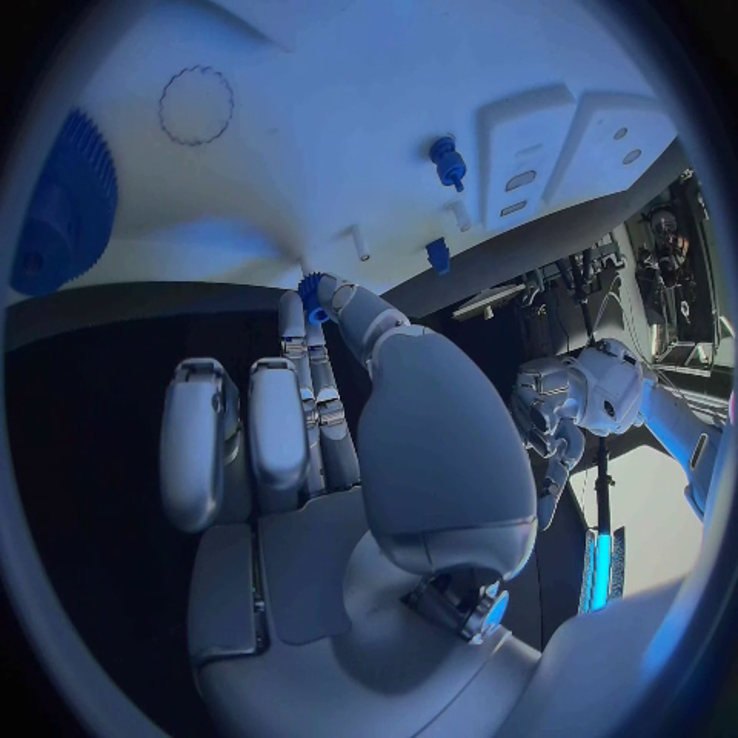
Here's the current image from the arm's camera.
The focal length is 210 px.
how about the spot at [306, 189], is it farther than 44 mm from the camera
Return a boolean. true
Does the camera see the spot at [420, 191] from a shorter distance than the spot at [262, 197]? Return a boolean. false
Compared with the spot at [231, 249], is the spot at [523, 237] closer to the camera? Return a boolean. false
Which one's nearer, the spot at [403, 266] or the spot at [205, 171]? the spot at [205, 171]
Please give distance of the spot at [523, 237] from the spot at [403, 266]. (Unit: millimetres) 180 mm
